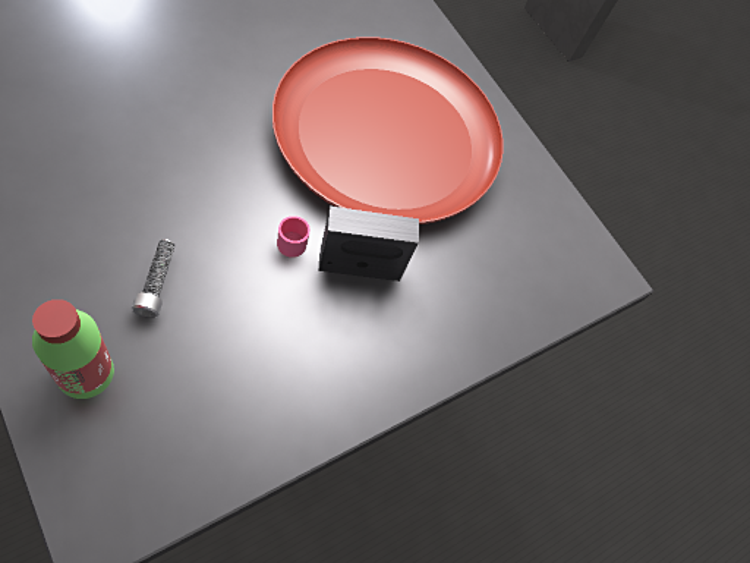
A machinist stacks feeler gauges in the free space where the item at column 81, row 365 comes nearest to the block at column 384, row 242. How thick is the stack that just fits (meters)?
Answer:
0.212 m
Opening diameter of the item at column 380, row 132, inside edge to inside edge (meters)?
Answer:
0.264 m
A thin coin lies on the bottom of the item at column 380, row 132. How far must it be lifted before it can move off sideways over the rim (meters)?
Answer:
0.021 m
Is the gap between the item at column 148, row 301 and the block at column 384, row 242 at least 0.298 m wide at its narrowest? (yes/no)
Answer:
no
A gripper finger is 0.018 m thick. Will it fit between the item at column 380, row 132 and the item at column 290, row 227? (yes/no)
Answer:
yes
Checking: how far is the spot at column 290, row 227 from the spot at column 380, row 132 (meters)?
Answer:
0.173 m
